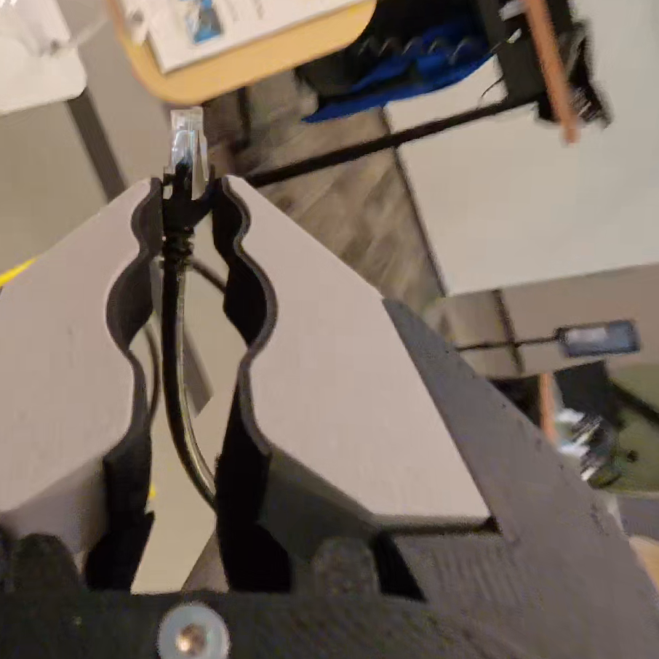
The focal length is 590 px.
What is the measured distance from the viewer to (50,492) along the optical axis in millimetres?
63

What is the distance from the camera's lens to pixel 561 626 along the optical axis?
6.6 cm

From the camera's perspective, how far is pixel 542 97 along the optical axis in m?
1.69

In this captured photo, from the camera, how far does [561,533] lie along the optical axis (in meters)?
0.07

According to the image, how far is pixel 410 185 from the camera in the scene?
16.122 ft

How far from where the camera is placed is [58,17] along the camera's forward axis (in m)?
0.55

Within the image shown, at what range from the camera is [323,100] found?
2.23 meters

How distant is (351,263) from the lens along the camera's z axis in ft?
11.43
